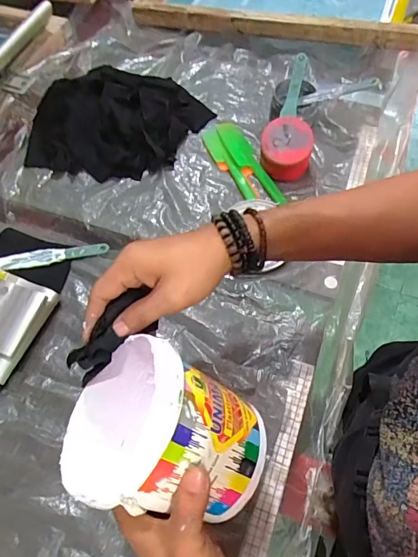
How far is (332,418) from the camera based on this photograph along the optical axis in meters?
0.591

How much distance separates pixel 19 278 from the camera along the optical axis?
64.6 centimetres

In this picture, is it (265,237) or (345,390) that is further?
(345,390)

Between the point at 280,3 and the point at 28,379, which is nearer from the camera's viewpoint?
the point at 28,379

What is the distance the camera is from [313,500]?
0.533 m

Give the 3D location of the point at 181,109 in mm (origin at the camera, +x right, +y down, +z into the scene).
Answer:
(-57, -358, 861)

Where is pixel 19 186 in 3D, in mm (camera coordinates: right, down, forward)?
(-367, -177, 787)

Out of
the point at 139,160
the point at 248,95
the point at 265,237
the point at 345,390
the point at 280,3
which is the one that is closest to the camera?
the point at 265,237

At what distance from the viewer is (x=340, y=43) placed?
0.859 m

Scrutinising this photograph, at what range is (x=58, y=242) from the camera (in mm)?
729

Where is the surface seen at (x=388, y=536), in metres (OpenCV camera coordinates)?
(0.124, 0.178, 0.281)

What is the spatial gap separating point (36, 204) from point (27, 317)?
0.263 m

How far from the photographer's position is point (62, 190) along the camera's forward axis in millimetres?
780

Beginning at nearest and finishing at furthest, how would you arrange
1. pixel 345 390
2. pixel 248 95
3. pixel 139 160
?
pixel 345 390 → pixel 139 160 → pixel 248 95

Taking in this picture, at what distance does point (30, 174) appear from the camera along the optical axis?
0.798 m

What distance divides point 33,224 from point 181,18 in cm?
61.9

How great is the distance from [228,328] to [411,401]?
13.34 inches

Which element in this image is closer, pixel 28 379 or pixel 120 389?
pixel 120 389

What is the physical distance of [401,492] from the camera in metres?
0.266

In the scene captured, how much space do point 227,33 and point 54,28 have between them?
0.400m

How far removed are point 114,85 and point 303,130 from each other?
39.4cm

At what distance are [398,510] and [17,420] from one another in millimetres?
503

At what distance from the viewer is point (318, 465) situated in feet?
1.801
